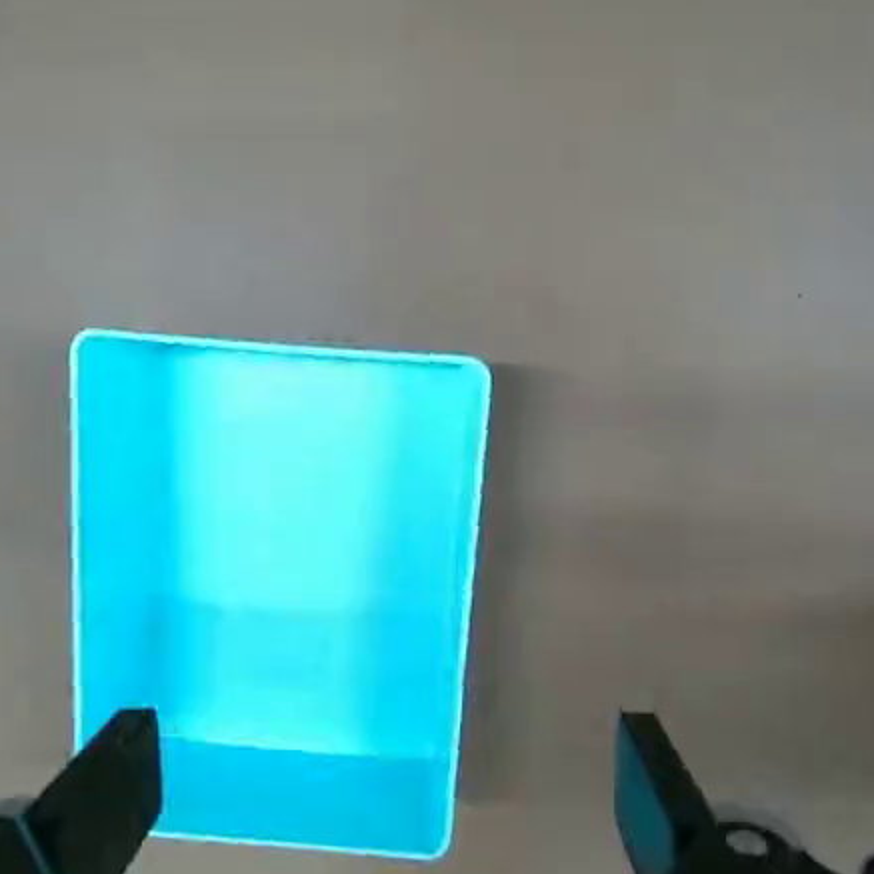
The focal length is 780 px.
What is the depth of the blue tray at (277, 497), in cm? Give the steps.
Real size ≈ 33.2 cm
Opposite edges: (246, 841), (282, 346)
Apparent size = √((282 − 246)² + (841 − 346)²) = 496 px
Depth = focal length × real size / apparent size = 780 × 33.2 / 496 = 52.2 cm
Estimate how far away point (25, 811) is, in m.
0.109
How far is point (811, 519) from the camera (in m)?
0.557
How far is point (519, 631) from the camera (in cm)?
57.6
